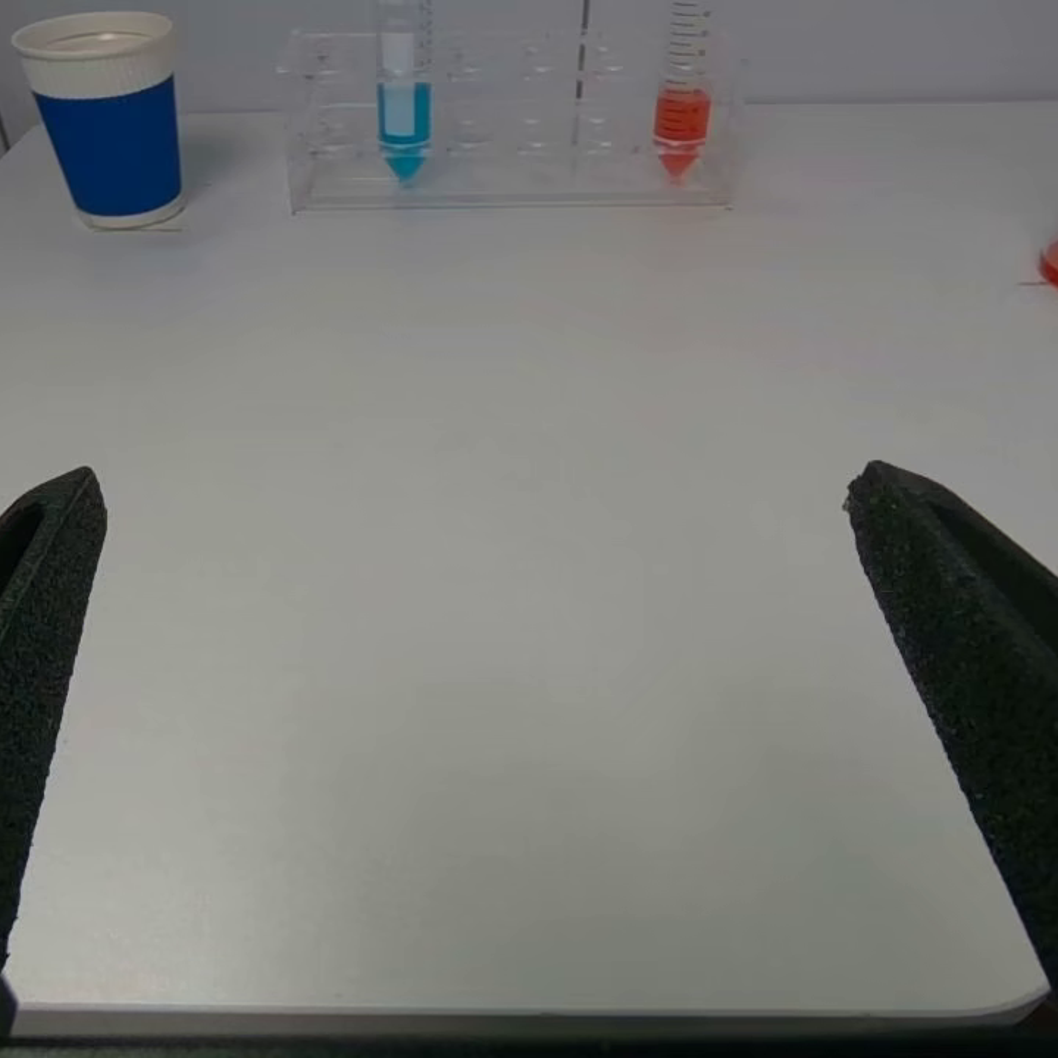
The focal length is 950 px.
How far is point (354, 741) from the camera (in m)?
0.260
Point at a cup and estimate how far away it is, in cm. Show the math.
Position in the image: (100, 56)
Endpoints: (46, 124), (175, 117)
Apparent span = sqrt((175 - 46)^2 + (124 - 117)^2) = 129 px
Real span ≈ 6.4 cm
Depth = focal length * real span / apparent span = 950 * 6.4 / 129 = 47.1 cm
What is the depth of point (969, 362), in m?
0.397
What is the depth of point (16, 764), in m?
0.091
